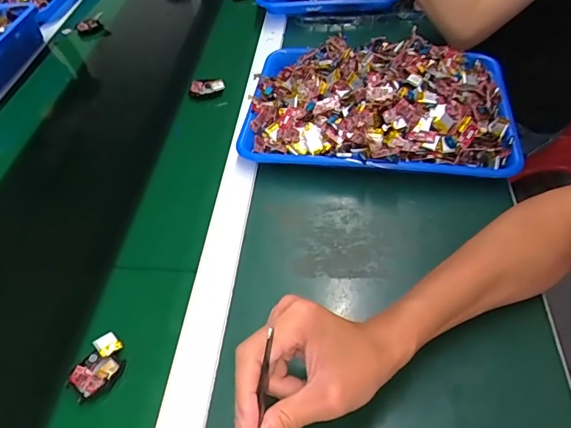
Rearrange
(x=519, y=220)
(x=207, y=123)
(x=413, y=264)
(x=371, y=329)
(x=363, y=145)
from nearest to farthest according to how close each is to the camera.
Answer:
(x=371, y=329), (x=519, y=220), (x=413, y=264), (x=363, y=145), (x=207, y=123)

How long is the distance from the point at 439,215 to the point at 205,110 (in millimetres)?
374

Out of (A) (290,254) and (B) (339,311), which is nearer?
(B) (339,311)

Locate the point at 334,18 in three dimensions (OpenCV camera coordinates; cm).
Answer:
(8.4, -33.7, 76.7)

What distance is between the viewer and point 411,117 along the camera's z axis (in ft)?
1.66

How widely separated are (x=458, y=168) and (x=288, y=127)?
205 millimetres

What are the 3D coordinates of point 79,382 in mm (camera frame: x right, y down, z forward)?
(-182, 149, 394)

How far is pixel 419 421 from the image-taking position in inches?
14.33

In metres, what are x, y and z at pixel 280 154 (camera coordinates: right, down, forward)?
(-0.006, -0.072, 0.533)

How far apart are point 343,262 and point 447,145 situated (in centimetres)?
18.2

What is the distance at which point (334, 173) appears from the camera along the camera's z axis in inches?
21.20

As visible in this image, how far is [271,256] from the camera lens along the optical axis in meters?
0.47

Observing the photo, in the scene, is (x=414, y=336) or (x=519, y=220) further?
(x=519, y=220)

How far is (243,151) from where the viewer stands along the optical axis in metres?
0.54

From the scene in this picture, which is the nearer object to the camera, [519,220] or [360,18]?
[519,220]

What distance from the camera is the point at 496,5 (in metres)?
0.64

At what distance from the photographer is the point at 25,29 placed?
76.0cm

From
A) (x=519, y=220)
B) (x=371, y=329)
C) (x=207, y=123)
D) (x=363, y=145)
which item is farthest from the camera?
(x=207, y=123)

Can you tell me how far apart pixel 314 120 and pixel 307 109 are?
0.02 metres

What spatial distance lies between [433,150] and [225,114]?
0.32 metres

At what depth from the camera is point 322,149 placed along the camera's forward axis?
0.52 meters

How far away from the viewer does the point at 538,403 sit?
0.36 metres

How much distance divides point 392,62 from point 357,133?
129 millimetres
